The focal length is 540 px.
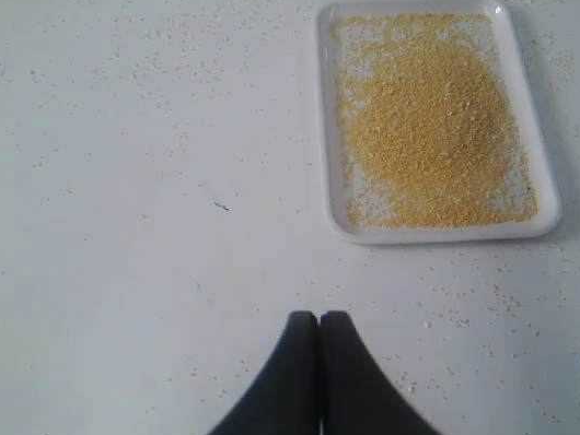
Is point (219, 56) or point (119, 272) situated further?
point (219, 56)

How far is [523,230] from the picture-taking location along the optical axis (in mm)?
431

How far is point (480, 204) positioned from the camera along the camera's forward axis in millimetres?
443

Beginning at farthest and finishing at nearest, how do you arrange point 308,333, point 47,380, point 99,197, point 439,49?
1. point 439,49
2. point 99,197
3. point 47,380
4. point 308,333

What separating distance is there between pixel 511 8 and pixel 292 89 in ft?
0.786

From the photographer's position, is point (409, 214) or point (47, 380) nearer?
point (47, 380)

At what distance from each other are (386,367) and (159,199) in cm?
22.8

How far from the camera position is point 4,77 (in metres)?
0.515

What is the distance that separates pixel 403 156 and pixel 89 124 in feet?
0.921

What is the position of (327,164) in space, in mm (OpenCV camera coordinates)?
(32, -46, 459)

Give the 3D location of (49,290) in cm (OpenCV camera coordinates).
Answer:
(-18.4, 5.6, 42.7)

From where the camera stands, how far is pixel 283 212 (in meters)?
0.449

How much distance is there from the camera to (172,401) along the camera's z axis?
39.1 centimetres

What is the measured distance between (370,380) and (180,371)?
0.337 m

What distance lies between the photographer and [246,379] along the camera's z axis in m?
0.395

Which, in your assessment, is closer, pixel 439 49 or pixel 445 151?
pixel 445 151

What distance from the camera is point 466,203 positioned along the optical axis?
0.444 metres

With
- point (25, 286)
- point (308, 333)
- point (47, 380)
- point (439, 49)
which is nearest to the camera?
point (308, 333)

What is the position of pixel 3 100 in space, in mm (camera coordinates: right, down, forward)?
(-260, -107, 504)

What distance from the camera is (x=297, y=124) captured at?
0.486m

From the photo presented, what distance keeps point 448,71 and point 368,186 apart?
0.472 ft

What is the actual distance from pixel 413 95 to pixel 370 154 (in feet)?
0.243

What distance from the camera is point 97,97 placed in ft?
1.649
